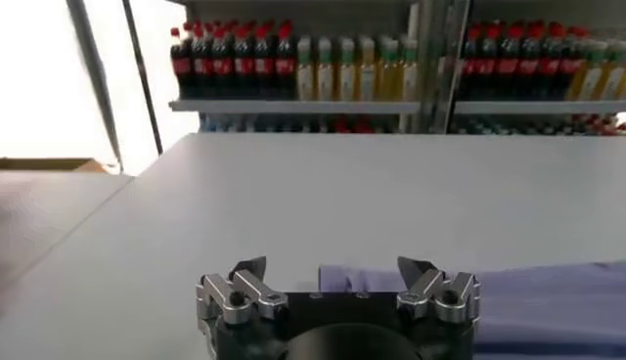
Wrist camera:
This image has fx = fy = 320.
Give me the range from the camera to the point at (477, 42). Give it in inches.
42.8 inches.
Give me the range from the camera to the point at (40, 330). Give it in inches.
10.4 inches.
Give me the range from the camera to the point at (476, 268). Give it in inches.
12.8 inches.
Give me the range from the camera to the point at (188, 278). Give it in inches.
12.4 inches.
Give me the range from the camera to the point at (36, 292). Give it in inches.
11.8 inches.
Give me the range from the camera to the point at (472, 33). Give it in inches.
42.5 inches.
